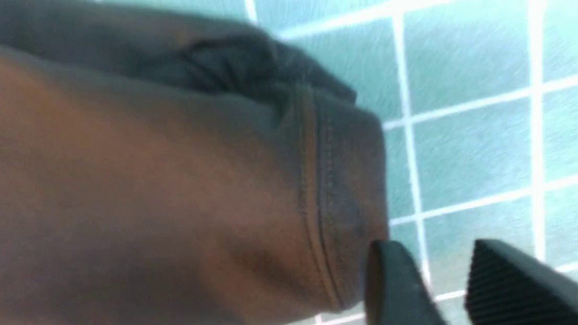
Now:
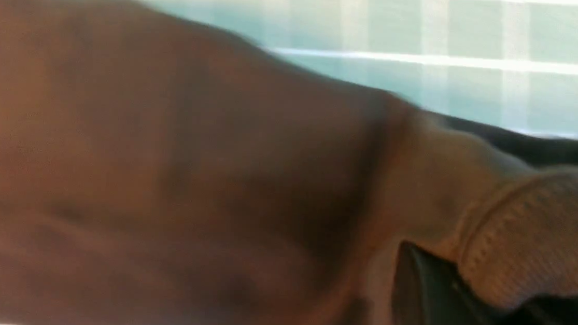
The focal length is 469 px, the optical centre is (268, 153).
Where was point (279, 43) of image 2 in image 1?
out of view
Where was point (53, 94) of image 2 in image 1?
out of view
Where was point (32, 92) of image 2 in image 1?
out of view
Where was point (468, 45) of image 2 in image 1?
out of view
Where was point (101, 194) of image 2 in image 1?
out of view
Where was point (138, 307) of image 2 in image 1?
out of view
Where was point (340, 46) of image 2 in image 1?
out of view
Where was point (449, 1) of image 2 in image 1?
out of view
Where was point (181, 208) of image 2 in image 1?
out of view
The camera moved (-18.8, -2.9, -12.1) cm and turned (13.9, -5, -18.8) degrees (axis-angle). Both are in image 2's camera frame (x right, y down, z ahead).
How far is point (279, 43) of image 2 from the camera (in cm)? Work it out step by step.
In image 1: out of view, so can't triangulate
Depth by eye ~ 29.6 cm
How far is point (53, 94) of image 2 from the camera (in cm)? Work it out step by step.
In image 1: out of view, so can't triangulate
Depth by eye ~ 30.2 cm
